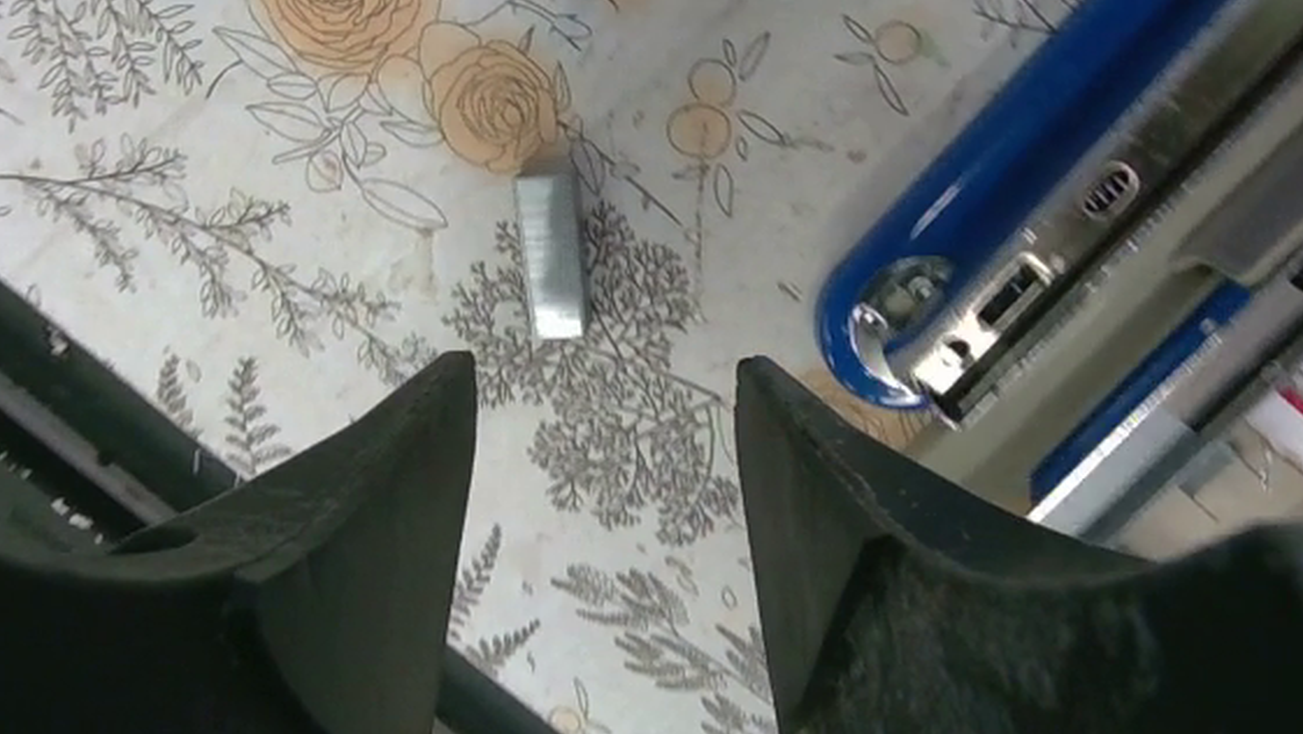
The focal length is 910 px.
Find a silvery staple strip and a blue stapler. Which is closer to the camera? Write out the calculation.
Silvery staple strip: pixel (549, 186), depth: about 19.0 cm
Blue stapler: pixel (1113, 256), depth: about 15.5 cm
Comparison: 15.5 < 19.0
Closer: blue stapler
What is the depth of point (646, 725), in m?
0.23
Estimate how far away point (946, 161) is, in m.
0.18
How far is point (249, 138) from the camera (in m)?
0.20
